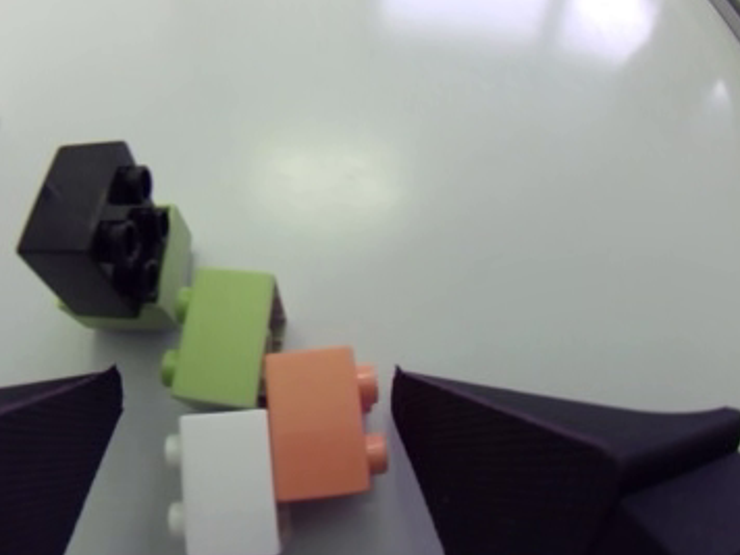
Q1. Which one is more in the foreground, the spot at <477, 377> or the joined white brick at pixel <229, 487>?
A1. joined white brick at pixel <229, 487>

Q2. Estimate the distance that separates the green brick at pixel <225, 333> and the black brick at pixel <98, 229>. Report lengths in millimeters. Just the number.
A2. 35

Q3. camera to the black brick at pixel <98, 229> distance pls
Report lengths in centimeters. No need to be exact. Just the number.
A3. 8

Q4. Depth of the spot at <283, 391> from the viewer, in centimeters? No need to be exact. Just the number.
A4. 9

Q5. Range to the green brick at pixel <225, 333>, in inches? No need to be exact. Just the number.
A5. 4

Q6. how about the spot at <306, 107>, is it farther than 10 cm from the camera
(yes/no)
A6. yes

